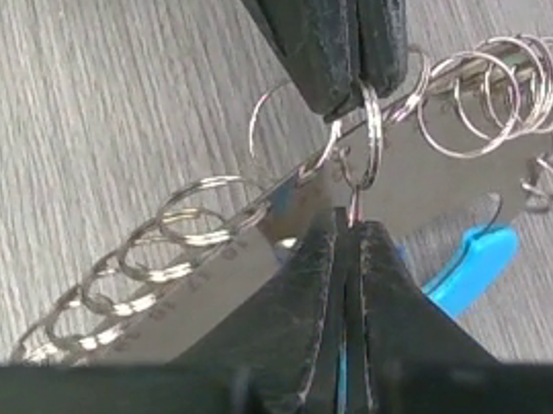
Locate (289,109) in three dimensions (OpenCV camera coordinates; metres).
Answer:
(0.005, -0.034, 0.276)

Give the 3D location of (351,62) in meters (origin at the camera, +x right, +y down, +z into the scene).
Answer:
(0.013, -0.025, 0.137)

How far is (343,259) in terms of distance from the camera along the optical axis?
12.1cm

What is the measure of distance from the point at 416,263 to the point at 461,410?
24.0cm

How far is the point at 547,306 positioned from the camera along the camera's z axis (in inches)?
10.66

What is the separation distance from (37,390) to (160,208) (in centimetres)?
22.9

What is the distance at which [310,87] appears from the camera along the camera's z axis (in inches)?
5.71

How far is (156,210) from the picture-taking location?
0.26 meters

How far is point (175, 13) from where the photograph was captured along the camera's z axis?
279 millimetres

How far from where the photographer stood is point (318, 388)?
0.244 ft

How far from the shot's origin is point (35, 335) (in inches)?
9.90

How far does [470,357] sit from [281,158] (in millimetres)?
192

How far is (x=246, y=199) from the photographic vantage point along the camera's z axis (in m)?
0.27

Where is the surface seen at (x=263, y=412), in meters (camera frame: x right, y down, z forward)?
(-0.001, 0.010, 0.042)

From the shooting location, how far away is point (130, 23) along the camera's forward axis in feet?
0.91
